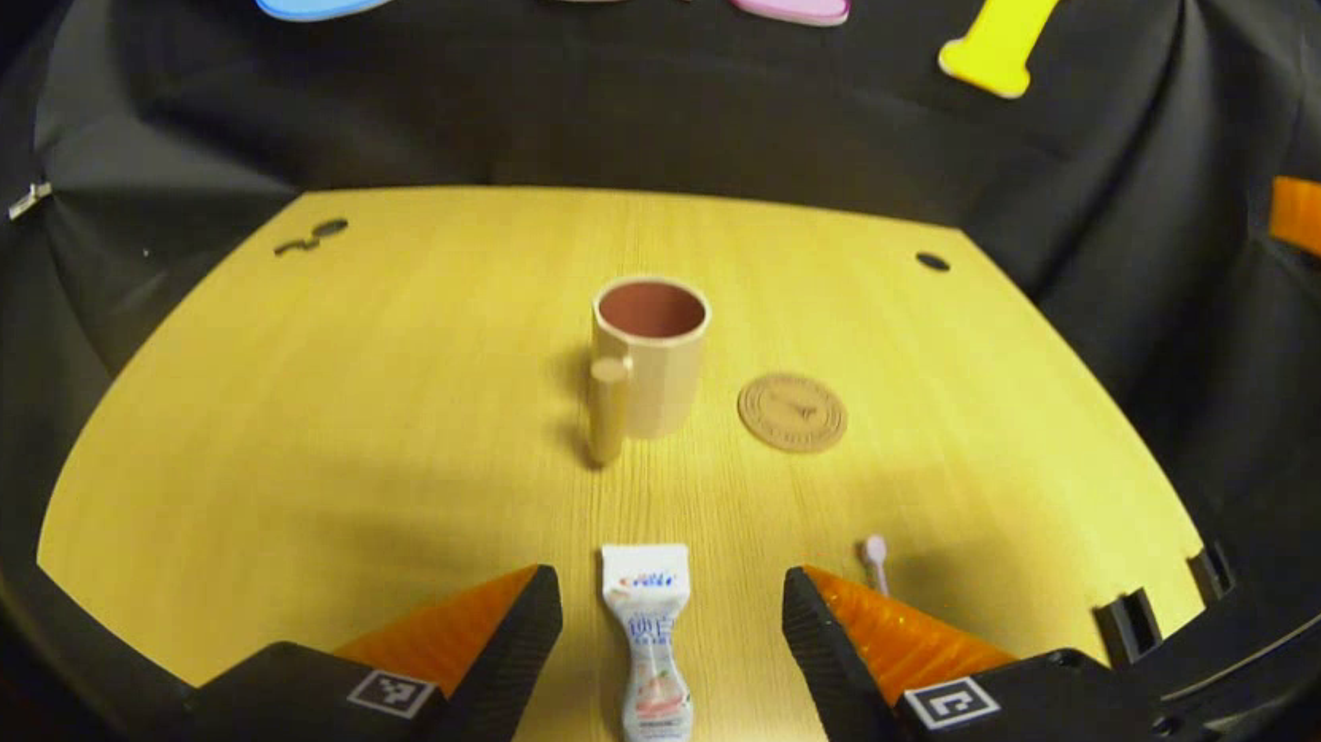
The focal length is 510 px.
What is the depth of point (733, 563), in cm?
29.0
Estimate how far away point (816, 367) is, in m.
0.45
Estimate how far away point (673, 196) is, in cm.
68.4
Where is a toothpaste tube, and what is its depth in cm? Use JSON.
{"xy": [644, 568], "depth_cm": 26.7}
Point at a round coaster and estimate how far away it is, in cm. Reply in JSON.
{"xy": [792, 413], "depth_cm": 40.0}
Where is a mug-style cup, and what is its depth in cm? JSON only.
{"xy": [650, 313], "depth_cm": 36.8}
